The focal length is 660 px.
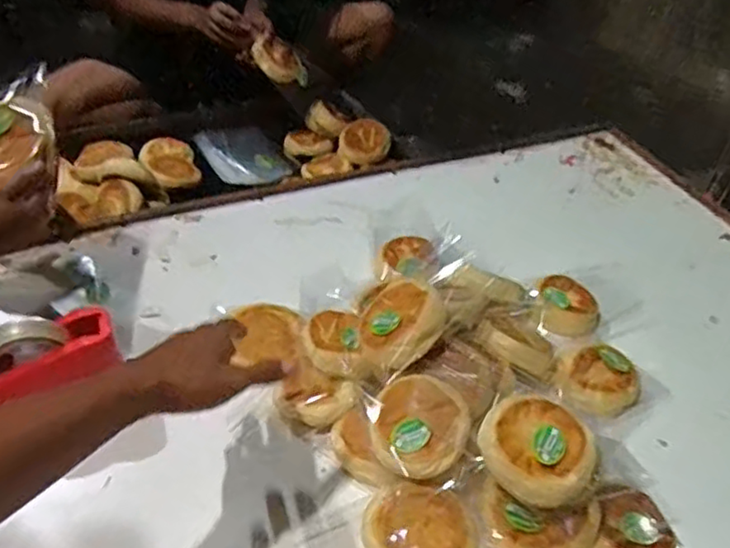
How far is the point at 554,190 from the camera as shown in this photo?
112.4 cm

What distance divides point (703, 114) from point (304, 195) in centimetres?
165.5

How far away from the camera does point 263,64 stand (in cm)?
129.8

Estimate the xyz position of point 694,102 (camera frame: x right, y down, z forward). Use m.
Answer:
(1.070, -0.557, 2.150)

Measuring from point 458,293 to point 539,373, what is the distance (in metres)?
0.134

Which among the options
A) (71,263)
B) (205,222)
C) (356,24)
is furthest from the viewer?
(356,24)

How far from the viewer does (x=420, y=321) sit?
69.3 centimetres

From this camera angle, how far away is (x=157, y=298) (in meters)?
0.868

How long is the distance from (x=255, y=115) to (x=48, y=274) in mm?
691

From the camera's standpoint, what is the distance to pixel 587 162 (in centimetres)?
120.6

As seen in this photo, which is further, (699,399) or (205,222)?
(205,222)

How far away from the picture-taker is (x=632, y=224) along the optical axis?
106.6 centimetres

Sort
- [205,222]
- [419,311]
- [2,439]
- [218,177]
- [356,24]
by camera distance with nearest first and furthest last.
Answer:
[2,439] → [419,311] → [205,222] → [218,177] → [356,24]

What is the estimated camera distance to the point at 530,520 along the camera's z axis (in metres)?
0.598

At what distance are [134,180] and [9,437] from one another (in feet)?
2.713

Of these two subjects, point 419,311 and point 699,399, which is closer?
point 419,311

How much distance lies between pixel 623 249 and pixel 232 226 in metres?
0.597

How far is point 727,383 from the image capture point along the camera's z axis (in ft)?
2.755

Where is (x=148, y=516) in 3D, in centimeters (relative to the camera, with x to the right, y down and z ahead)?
(-20.7, 23.2, 63.2)

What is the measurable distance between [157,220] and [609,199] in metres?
0.740

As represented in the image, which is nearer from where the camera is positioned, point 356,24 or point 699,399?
point 699,399

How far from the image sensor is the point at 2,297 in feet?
2.849

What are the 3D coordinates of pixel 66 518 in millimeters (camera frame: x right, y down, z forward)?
(-280, 230, 620)
